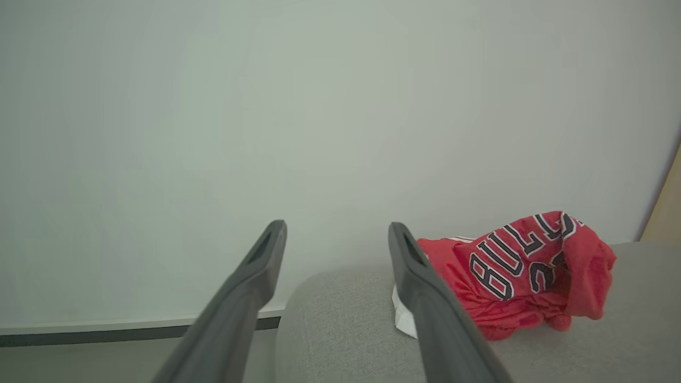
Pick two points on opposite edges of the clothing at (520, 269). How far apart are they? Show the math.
True size ≈ 12.3 cm
Edge pixels: (511, 223), (533, 327)
Size in pixels = √((533 - 511)² + (327 - 223)²) = 106 px
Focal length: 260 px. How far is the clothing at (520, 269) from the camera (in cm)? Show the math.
Distance from the camera = focal length × true size / size in pixels = 260 × 12.3 / 106 = 30.2 cm
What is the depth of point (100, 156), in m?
0.534
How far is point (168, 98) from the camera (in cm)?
52.7
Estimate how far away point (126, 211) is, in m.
0.582
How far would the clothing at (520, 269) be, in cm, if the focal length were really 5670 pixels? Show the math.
Distance from the camera = focal length × true size / size in pixels = 5670 × 12.3 / 106 = 657.9 cm
